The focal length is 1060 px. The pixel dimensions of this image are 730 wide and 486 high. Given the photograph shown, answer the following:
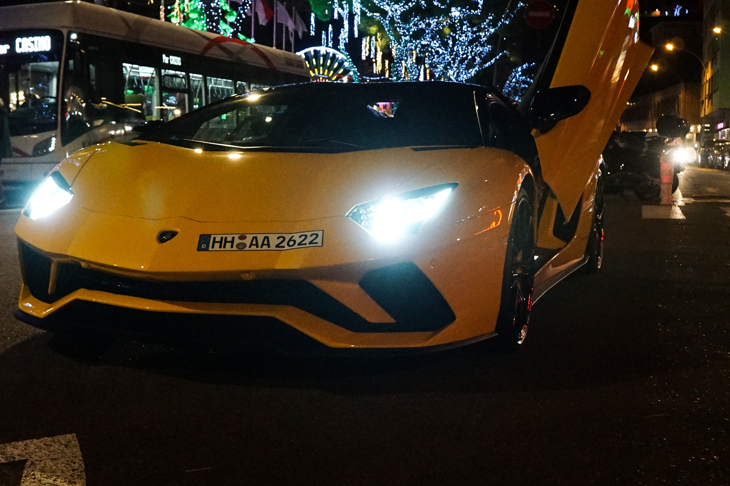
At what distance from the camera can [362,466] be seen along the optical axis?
329 centimetres

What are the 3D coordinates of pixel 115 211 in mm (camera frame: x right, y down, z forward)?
(-991, -123, 4136)

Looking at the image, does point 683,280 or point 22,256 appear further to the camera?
point 683,280

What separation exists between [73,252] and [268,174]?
864 mm

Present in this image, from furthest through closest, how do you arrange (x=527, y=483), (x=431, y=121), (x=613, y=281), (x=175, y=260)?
(x=613, y=281) → (x=431, y=121) → (x=175, y=260) → (x=527, y=483)

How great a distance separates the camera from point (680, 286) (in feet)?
24.7

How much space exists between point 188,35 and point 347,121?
1547 cm

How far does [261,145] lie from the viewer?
492cm

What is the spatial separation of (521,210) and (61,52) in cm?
1316

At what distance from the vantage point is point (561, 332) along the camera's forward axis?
560 centimetres

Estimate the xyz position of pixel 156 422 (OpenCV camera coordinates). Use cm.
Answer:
(-72, 63, 365)

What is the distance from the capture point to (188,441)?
345cm

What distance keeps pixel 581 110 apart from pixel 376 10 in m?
47.1

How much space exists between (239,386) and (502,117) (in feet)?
7.67

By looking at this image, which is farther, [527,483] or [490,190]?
[490,190]

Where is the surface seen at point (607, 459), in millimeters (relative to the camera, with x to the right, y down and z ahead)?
(768, 690, 3481)

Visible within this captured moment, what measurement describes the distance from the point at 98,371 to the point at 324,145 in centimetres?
144

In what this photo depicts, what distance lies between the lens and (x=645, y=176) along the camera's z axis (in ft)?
61.1

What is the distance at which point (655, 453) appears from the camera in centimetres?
357

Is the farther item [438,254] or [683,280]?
[683,280]

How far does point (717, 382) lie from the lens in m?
4.63

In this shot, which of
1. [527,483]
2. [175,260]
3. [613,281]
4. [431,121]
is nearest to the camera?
[527,483]

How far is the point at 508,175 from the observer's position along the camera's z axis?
15.6 feet
